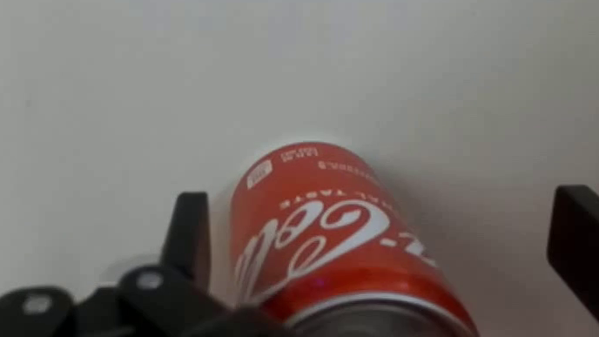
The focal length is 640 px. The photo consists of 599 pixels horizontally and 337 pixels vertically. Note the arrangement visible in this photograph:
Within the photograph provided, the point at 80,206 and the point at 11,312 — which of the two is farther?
the point at 80,206

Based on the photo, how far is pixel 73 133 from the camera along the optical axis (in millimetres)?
216

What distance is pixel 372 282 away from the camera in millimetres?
137

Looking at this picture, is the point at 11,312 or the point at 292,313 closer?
the point at 11,312

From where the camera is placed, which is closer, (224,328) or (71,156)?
(224,328)

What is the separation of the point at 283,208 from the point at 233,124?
5.5 centimetres

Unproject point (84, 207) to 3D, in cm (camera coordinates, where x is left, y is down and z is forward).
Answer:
(7.8, 1.4, 22.6)

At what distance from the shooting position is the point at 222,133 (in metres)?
0.224

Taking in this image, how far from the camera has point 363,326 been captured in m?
0.137

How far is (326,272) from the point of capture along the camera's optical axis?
0.465 ft

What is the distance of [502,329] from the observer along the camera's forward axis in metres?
0.270

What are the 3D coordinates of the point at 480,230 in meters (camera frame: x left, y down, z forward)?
(-0.069, 0.024, 0.252)

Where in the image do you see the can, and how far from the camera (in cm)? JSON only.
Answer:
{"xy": [319, 219], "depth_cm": 16.5}

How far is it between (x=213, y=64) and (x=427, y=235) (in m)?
0.105

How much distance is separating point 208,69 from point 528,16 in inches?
4.44

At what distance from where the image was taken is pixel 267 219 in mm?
181

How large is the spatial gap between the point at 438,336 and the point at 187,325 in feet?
0.206

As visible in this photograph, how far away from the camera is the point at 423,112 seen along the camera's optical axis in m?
0.231
